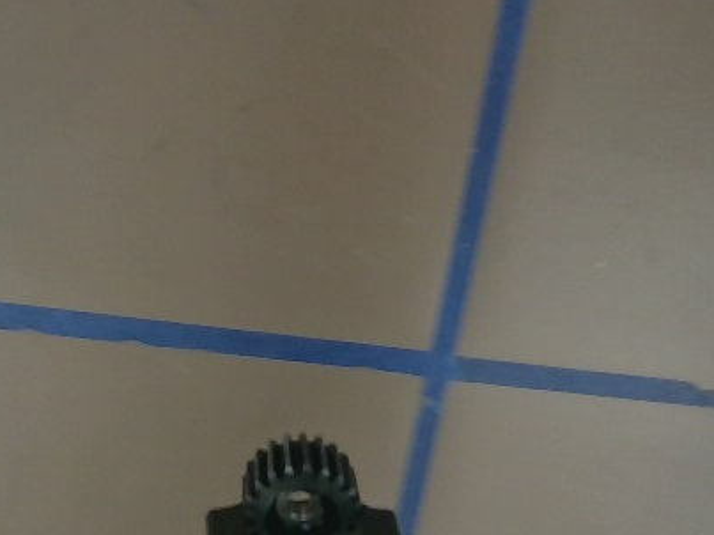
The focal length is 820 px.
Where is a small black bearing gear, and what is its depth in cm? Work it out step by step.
Position in the image: (300, 486)
Edges: (245, 509), (356, 487)
Size in the image = sqrt((356 - 245)^2 + (509 - 487)^2) = 113 px
Actual size ≈ 2.2 cm
Distance from the camera = focal length * actual size / size in the image = 820 * 2.2 / 113 = 16.0 cm
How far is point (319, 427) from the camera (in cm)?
31.4
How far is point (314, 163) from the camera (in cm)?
28.7
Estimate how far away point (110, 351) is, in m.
0.30
